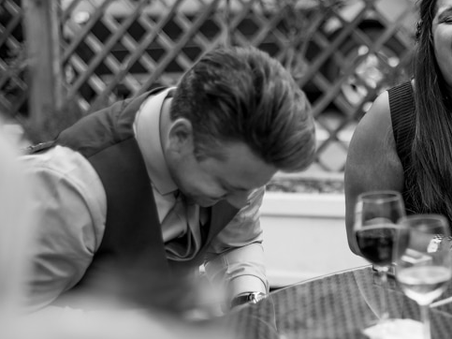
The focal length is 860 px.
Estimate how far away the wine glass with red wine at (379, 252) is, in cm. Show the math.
Edge pixels: (390, 190), (379, 322)
Physical size: about 20.9 cm
Apparent size = sqrt((390 - 379)^2 + (322 - 190)^2) = 132 px
Depth = focal length * physical size / apparent size = 860 * 20.9 / 132 = 136.2 cm
